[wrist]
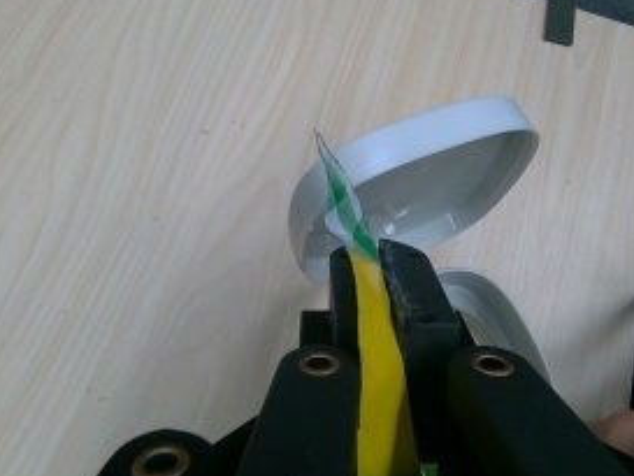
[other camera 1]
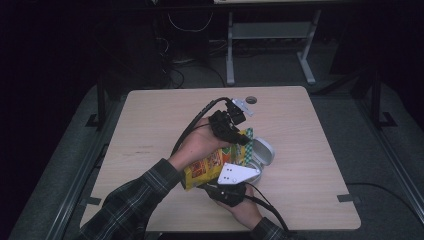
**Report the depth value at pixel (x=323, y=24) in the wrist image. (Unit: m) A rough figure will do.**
About 0.36m.

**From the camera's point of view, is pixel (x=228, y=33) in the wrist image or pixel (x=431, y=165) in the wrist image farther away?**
Pixel (x=228, y=33) in the wrist image.

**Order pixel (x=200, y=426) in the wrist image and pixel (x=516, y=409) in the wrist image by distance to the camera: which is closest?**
Pixel (x=516, y=409) in the wrist image.

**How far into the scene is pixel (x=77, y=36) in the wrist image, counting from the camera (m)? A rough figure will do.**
About 0.35m.

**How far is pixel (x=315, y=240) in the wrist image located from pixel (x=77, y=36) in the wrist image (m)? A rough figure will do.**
About 0.30m.

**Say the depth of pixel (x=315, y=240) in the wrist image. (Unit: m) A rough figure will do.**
About 0.14m.

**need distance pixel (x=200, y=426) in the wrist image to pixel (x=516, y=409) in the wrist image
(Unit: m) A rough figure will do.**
About 0.23m.

